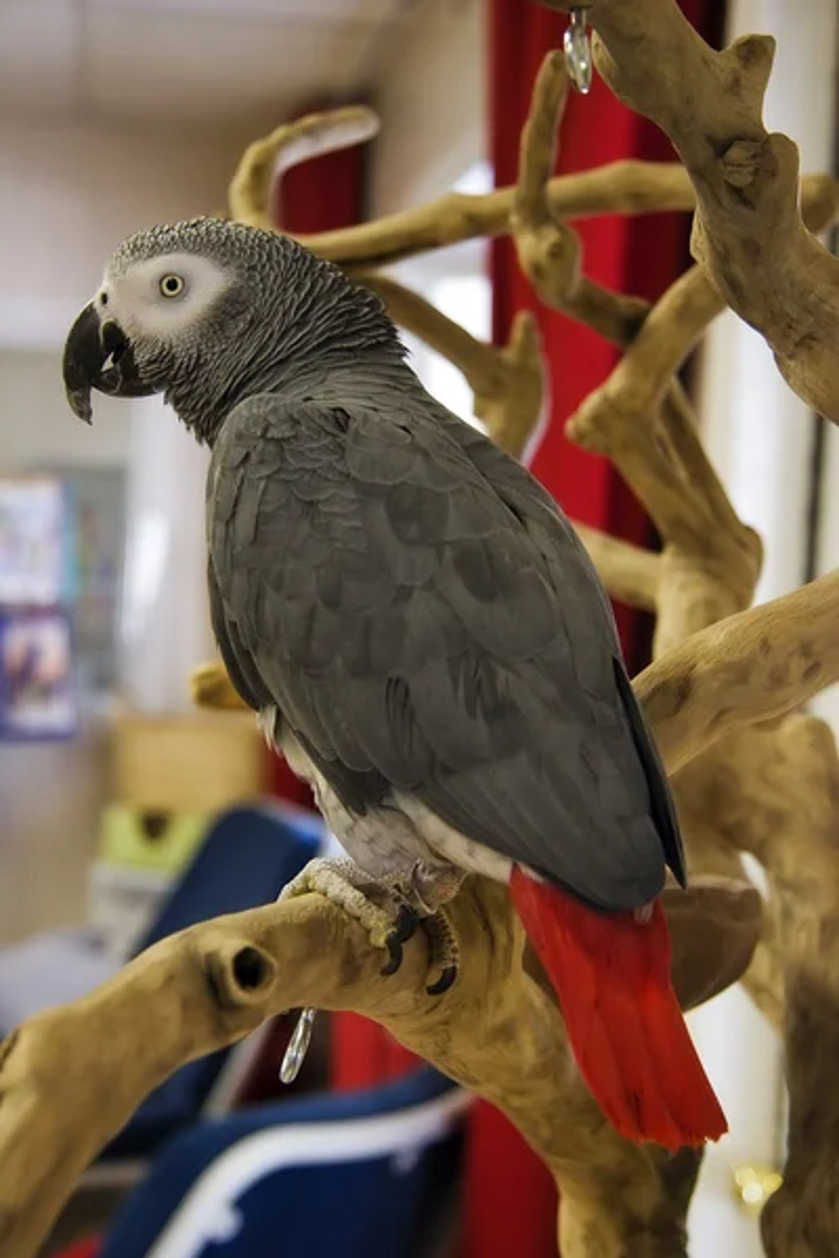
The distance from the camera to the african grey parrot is 0.55 m.
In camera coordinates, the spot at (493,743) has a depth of 0.55 m.
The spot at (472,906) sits 0.59 m from the camera.
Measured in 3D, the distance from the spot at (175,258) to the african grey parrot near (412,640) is 0.15 m.
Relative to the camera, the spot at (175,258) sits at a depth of 0.61 m.
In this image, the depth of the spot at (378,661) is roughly 0.56 m.
